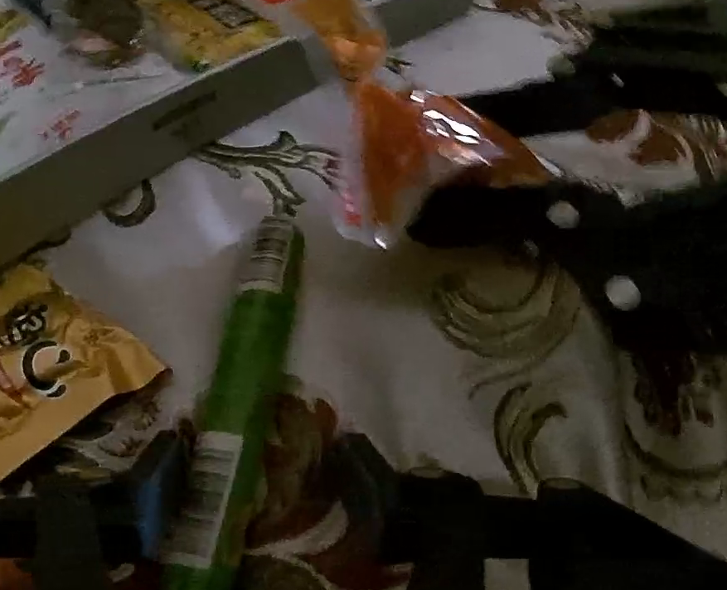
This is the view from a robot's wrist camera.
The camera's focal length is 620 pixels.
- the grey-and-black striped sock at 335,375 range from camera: can't see any grey-and-black striped sock
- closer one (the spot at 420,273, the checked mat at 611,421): not visible
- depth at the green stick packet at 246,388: 158 mm
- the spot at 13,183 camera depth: 144 mm
